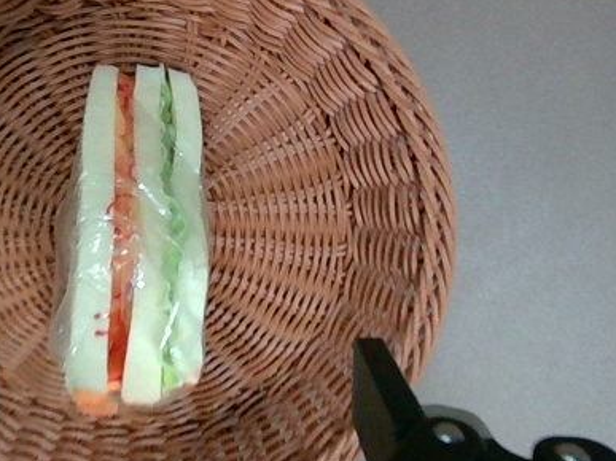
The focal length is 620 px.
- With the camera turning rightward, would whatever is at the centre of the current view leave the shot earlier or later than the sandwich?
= later
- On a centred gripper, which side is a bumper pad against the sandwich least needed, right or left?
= right
